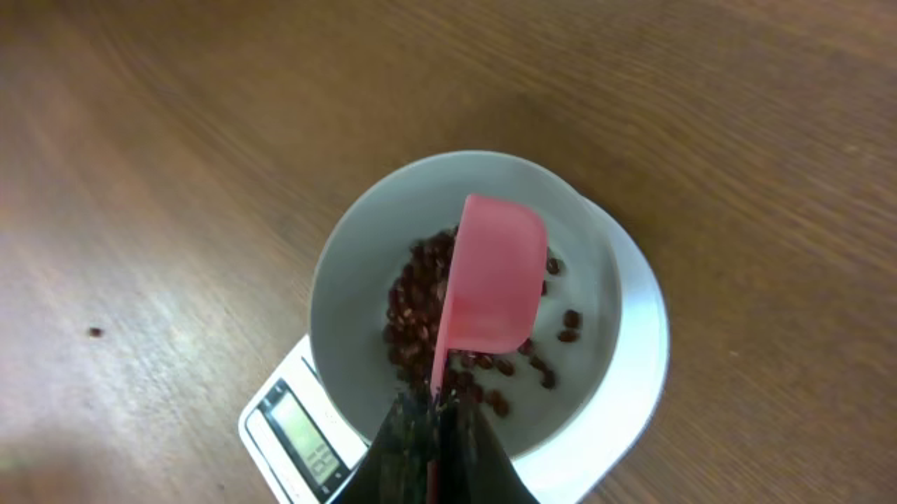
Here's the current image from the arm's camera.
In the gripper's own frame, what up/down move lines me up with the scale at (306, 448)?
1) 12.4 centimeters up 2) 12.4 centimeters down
2
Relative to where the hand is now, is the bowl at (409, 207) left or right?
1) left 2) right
1
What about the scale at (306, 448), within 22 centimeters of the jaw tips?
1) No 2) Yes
2
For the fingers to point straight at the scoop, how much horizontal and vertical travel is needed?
1.2 centimeters right, 1.6 centimeters up
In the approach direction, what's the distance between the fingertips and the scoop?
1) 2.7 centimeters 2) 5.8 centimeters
1
